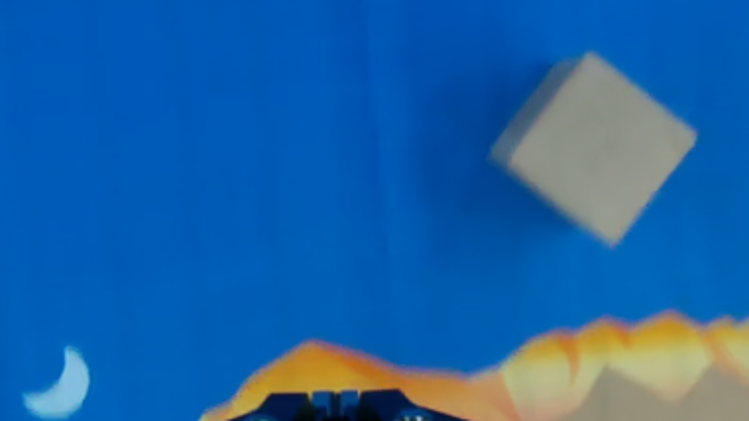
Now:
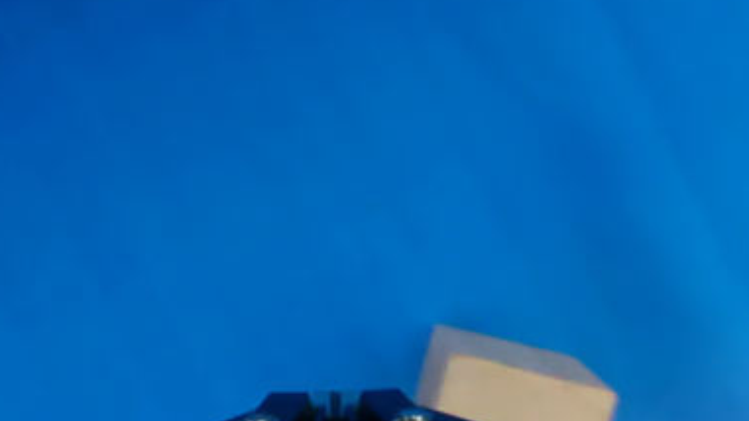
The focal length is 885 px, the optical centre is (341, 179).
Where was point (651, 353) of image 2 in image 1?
[713, 158]
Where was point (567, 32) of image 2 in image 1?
out of view
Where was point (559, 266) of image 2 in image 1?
[675, 61]
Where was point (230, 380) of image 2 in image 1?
[384, 38]
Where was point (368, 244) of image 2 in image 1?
out of view
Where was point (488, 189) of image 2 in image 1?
out of view
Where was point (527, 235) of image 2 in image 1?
[662, 26]
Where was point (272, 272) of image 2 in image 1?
out of view
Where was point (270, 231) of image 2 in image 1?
out of view
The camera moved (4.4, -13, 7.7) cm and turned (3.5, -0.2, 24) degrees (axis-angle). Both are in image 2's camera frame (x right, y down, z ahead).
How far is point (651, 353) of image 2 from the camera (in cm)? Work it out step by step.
Match in image 1: (713, 158)
Lens distortion: small
With the camera's turn undone = (713, 158) rotated by (-3.5, 0.2, -24) degrees = (685, 61)
Parallax in y = 61 - 353 = -292 px
Pixels from centre = 61 - 179 = -118 px
Depth = (focal length * move down - pixels from centre * move ahead) / parallax = (885 * (-13) - (-118) * 7.7) / (-292) = (-11505 - (-908.6)) / (-292) = -10596.4 / (-292) = 36.3 cm
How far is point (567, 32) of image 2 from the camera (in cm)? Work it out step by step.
Match in image 1: out of view, so can't triangulate
Depth ≈ 36.6 cm
